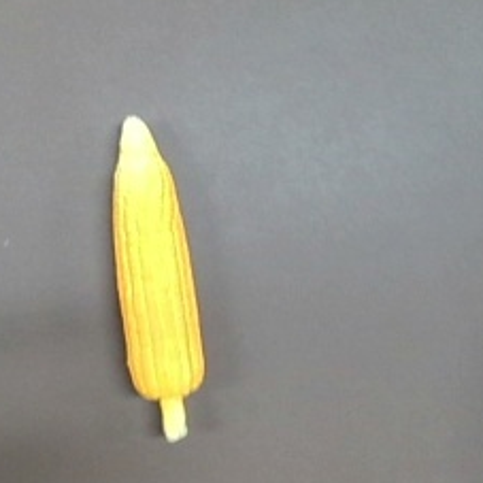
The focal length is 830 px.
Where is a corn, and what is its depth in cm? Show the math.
Position in the image: (156, 290)
Opposite edges: (132, 117), (177, 439)
Apparent size = √((177 - 132)² + (439 - 117)²) = 325 px
Actual size ≈ 21.4 cm
Depth = focal length · actual size / apparent size = 830 · 21.4 / 325 = 54.7 cm
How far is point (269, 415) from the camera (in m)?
0.576
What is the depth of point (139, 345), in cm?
53.5
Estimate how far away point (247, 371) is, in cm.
57.2
